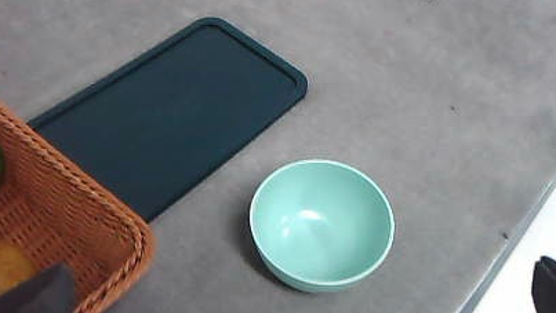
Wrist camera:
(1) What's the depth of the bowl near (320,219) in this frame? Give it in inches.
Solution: 22.3
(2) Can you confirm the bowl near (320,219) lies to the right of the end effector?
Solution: yep
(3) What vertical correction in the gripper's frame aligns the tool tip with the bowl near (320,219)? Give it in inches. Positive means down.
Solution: 8.1
